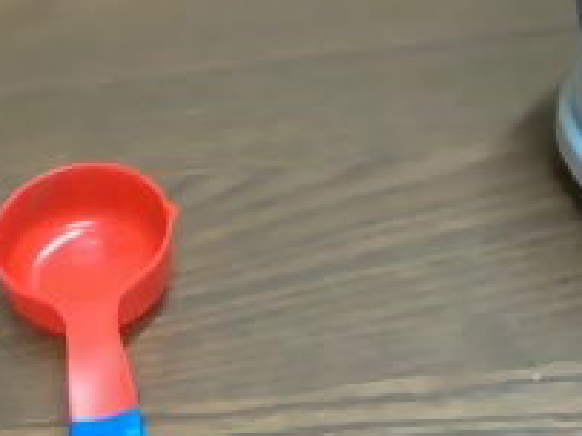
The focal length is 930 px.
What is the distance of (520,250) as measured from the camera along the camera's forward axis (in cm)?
34.8

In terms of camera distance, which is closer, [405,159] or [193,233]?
[193,233]

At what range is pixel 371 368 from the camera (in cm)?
30.7

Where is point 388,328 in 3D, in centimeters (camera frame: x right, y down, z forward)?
(3.1, 3.6, 32.0)

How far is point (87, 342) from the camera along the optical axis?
0.289 m

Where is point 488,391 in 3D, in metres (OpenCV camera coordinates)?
(0.058, 0.052, 0.300)

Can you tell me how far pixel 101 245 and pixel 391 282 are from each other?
0.337 ft

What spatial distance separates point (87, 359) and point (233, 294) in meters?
0.067

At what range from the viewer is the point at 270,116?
16.65 inches

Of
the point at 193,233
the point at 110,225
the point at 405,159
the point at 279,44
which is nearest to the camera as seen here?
the point at 110,225

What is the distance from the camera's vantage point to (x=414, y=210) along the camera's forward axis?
367 millimetres

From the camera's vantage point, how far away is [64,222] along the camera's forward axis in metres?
0.336

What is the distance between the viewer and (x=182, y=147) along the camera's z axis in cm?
40.4

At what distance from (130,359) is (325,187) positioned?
0.113 metres

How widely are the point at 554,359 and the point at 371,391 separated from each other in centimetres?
5.8

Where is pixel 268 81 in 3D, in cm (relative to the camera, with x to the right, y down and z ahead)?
(-1.2, -6.5, 44.6)

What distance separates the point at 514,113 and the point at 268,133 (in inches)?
4.17

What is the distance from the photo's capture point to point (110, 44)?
0.481 meters

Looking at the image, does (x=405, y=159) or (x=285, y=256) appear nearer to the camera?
(x=285, y=256)

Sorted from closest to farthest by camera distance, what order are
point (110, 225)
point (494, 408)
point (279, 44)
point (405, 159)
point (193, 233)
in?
point (494, 408) < point (110, 225) < point (193, 233) < point (405, 159) < point (279, 44)

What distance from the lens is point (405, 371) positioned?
1.003 feet

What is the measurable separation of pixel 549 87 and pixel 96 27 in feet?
0.764

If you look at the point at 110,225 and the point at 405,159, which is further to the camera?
the point at 405,159
